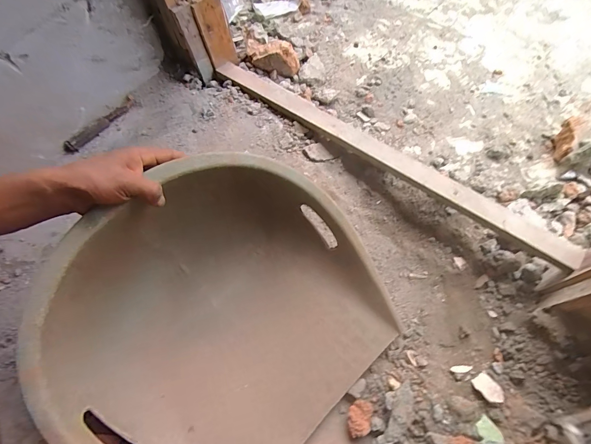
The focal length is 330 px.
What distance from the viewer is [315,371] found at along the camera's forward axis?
1.617 feet

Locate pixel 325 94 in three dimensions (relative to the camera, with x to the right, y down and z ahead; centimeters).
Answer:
(6.5, -27.9, 71.9)

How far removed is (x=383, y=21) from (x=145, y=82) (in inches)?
23.88

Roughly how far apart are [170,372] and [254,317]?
0.139m

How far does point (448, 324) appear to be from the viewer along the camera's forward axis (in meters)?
0.525

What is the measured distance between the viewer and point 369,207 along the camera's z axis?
60.7cm

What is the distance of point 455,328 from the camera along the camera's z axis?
0.522 metres

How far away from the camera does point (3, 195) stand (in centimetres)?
32.0

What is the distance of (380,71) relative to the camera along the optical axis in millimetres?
775

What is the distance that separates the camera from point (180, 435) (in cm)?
44.2

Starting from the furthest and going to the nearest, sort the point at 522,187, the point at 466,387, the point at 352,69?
the point at 352,69
the point at 522,187
the point at 466,387

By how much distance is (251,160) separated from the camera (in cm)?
42.3

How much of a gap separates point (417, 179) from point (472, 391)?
0.322m

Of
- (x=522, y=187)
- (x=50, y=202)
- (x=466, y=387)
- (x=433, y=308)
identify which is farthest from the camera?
(x=522, y=187)

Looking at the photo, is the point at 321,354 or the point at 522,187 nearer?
the point at 321,354

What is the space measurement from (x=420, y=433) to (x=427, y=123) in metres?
0.574

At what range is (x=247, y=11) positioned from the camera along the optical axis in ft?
2.809

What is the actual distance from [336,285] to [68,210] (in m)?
0.366

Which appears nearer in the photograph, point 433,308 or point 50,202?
point 50,202

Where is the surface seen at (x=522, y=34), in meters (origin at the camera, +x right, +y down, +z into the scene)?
(0.552, -0.457, 0.800)

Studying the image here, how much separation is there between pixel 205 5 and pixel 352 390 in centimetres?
72.4

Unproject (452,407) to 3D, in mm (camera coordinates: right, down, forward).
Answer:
(209, 248, 439)

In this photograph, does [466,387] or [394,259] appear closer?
[466,387]
